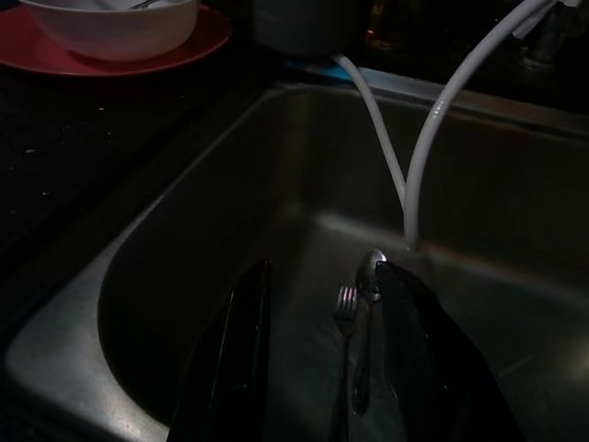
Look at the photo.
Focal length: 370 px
As far as I can tell, the point at (x=52, y=54) is 328 mm from the camera.
Comparing how far the point at (x=53, y=283) and the point at (x=62, y=109) are from the camera, the nearer is the point at (x=53, y=283).
In the depth comparison of the point at (x=45, y=197) and the point at (x=523, y=331), the closer one is the point at (x=45, y=197).
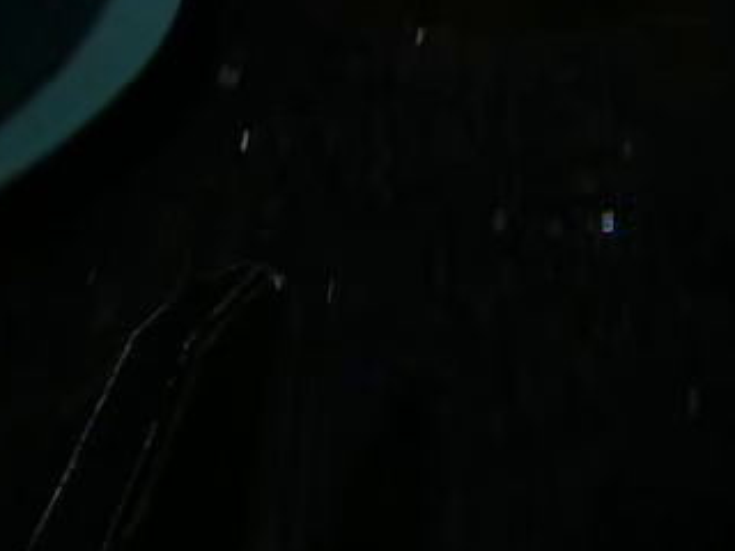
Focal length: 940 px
As far as I can tell, the point at (x=279, y=235) is 210 mm from the camera.
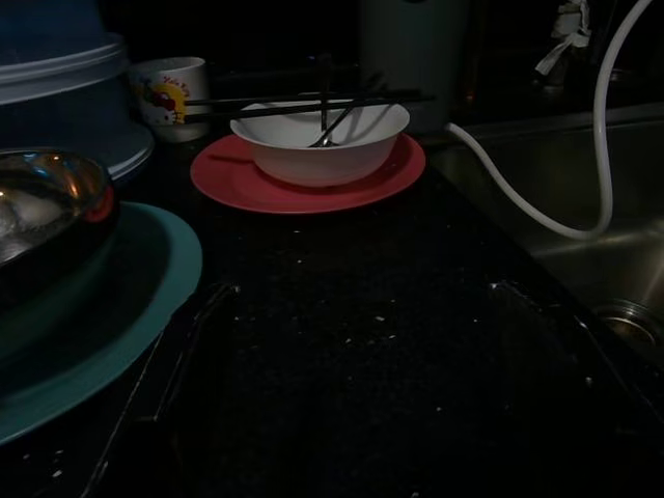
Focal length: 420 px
As far as I can tell, the point at (x=253, y=447) is 183 mm from the camera.
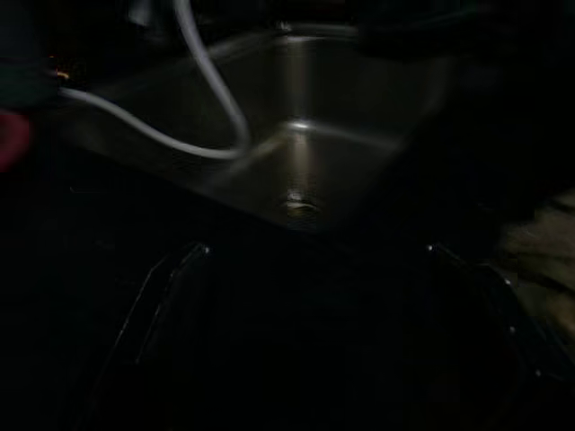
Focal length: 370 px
As far as I can tell, the point at (x=343, y=285) is 160 mm from the camera.
